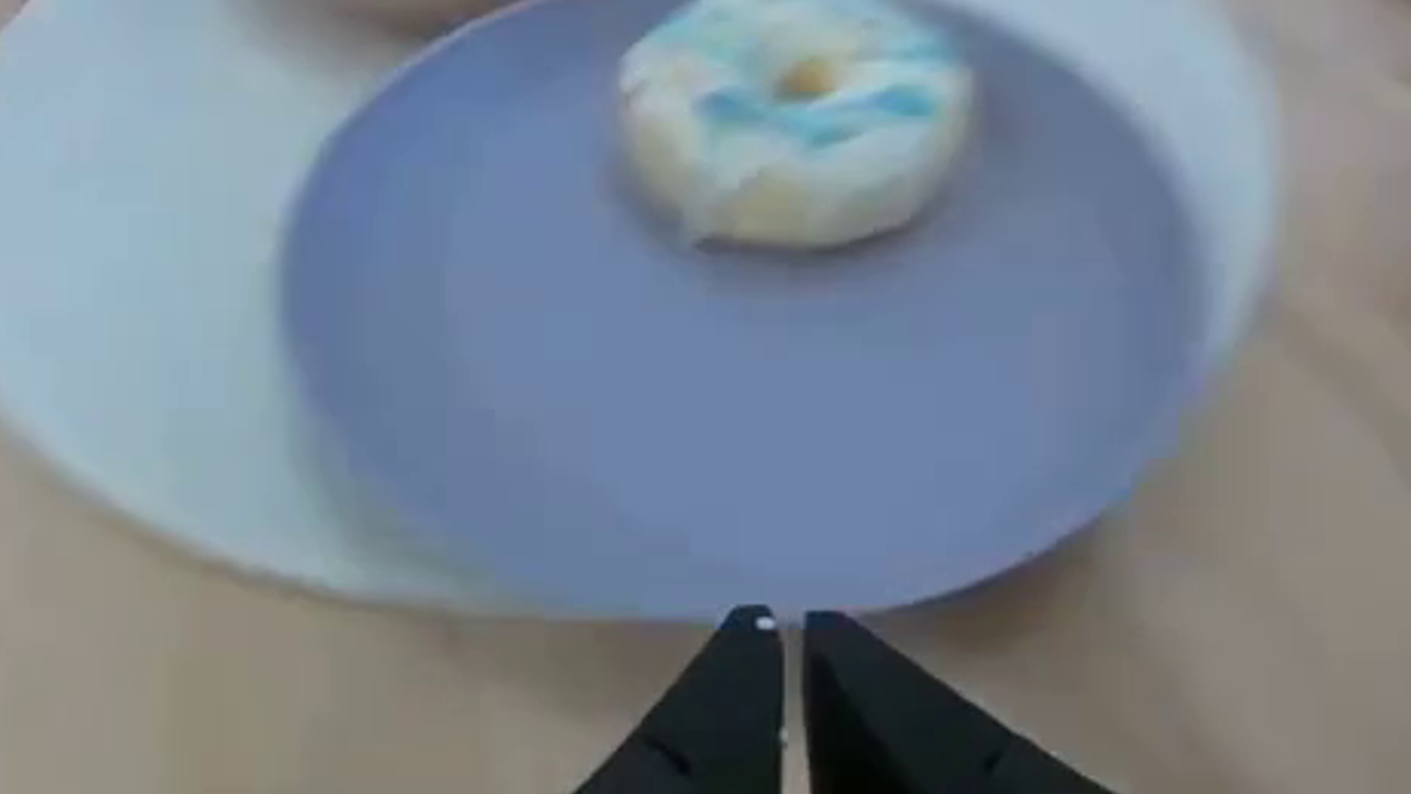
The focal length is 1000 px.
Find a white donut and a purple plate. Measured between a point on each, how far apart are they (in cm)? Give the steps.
White donut: at (795, 90), depth ≈ 23.2 cm
Purple plate: at (685, 429), depth ≈ 20.5 cm
Gap in the image plane ≈ 8.5 cm
Depth gap = 23.2 − 20.5 = 2.7 cm
Total distance = √(gap in the image plane² + depth gap²) = √(8.5² + 2.7²) = 8.9 cm
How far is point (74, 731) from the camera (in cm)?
17.5
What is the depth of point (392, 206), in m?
0.226
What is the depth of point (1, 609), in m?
0.189
